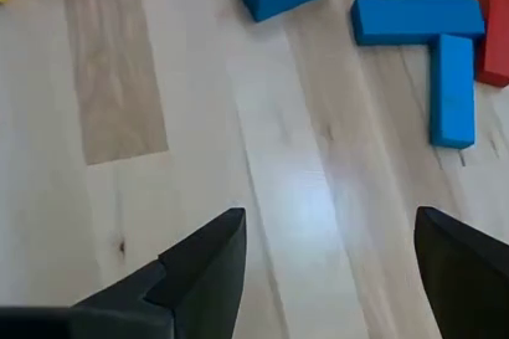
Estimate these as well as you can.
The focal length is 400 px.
Where should a text box go to avoid covering the blue rectangular block seen at <452, 111>, right or left?
Left.
Suppose a fan blew on the blue rectangular block seen at <452, 111> from the side that faces the centre of the picture. Which way would it get pushed, left or right?
Right.
